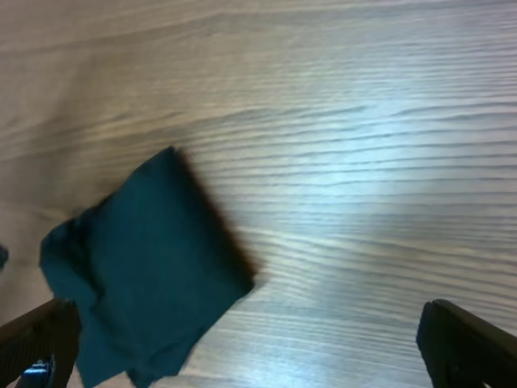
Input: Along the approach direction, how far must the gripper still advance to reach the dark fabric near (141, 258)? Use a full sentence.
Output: The approach-axis offset between the TCP and the dark fabric near (141, 258) is 0.247 m.
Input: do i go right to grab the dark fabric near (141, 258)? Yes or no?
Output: No.
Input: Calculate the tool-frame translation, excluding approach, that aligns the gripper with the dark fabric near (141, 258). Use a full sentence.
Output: To line the gripper up with the dark fabric near (141, 258) in its own frame, it should move 0.116 m left and 0.162 m down.
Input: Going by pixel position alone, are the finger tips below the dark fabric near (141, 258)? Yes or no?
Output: Yes.
